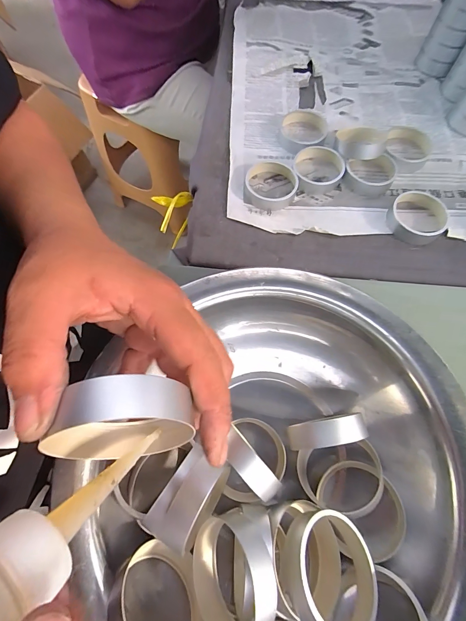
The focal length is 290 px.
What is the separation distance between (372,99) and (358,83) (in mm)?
36

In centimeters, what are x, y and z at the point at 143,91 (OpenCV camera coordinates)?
(-19.8, -48.2, 63.6)

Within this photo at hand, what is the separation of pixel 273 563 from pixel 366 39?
2.269 feet

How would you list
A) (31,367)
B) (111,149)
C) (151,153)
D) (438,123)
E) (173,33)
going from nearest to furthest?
(31,367), (438,123), (173,33), (151,153), (111,149)

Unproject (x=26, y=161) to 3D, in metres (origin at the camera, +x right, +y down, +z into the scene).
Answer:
(-0.156, -0.113, 0.218)

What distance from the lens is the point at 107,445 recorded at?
156 millimetres

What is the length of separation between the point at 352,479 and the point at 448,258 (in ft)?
0.873

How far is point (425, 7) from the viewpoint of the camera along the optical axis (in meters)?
0.491

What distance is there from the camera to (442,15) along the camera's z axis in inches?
15.37

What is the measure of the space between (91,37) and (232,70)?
0.352 metres

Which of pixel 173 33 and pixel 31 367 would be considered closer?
pixel 31 367

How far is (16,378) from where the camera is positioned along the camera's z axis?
4.40 inches

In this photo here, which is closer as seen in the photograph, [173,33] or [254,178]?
[254,178]

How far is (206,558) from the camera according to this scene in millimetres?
208

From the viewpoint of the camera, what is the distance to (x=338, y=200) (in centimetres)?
36.7

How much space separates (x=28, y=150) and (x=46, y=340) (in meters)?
0.194

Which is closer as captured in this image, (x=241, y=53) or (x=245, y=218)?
(x=245, y=218)

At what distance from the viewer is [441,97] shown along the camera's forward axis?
426 mm

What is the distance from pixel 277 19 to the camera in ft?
1.621

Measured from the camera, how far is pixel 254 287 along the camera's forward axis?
26.4 centimetres

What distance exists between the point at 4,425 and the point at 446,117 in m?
0.604

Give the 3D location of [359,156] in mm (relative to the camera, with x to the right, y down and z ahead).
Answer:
(157, -191, 358)

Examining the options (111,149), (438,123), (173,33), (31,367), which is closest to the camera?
(31,367)
